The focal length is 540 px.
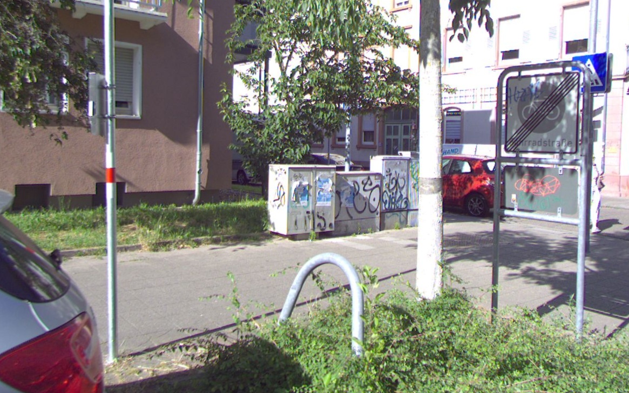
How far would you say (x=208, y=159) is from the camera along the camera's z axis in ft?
37.4

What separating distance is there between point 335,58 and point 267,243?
3.79m

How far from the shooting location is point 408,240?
8.66 meters

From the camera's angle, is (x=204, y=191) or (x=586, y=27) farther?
(x=586, y=27)

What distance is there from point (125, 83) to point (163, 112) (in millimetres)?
909

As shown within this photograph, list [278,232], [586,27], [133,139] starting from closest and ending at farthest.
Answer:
[278,232] → [133,139] → [586,27]

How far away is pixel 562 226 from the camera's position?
1178 centimetres

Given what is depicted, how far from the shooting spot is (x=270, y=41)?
29.4 ft

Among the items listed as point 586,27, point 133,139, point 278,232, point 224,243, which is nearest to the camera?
point 224,243

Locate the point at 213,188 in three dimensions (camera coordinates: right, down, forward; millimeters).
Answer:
(-2225, -176, 11760)

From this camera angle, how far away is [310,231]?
8444 millimetres

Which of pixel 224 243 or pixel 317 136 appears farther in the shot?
pixel 317 136

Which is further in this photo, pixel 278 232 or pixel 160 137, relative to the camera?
pixel 160 137

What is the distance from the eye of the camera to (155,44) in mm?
10437

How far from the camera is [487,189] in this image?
43.5 ft

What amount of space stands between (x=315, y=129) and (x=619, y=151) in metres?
14.5

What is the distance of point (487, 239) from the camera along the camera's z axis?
29.3ft

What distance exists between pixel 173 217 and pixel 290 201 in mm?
2190

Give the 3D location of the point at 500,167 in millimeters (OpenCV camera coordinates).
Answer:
(1495, -230, 4336)

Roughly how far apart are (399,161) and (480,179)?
14.4 feet

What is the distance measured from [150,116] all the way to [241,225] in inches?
128

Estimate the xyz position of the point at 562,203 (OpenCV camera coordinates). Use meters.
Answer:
(7.47, 0.19, 16.39)

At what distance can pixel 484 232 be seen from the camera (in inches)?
381
